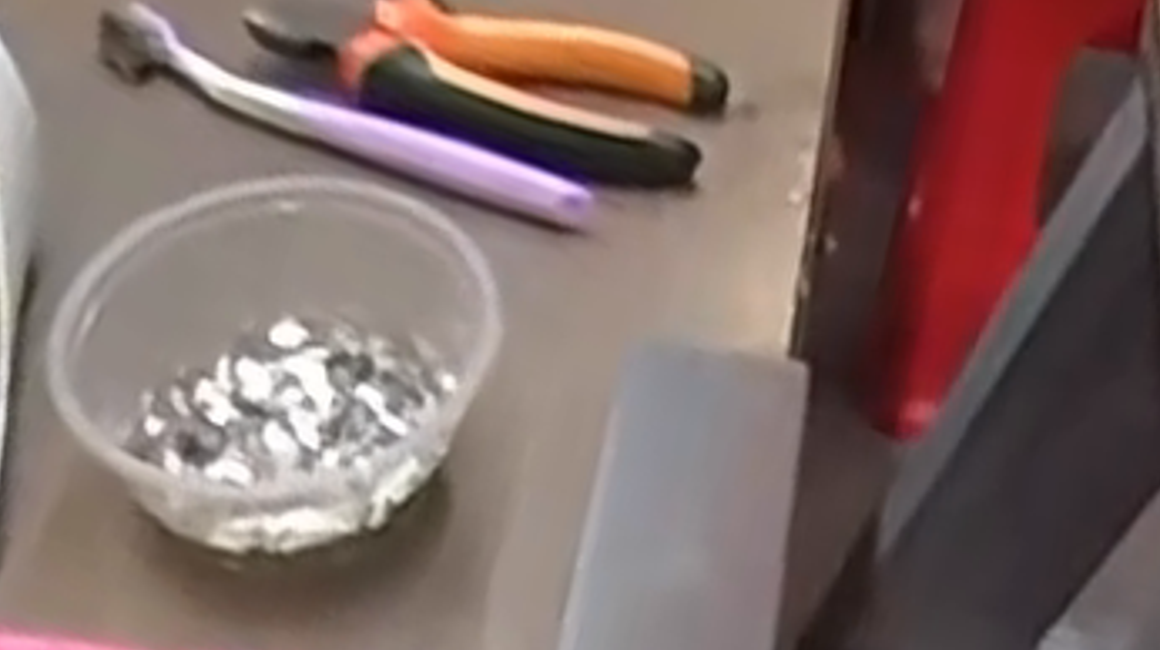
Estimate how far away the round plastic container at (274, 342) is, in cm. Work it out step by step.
Opposite edges: (46, 354), (499, 354)
Physical span ≈ 11.4 cm
Apparent span = 499 − 46 = 453 px
Focal length ≈ 1970 px
Distance = focal length × physical span / apparent span = 1970 × 11.4 / 453 = 49.6 cm
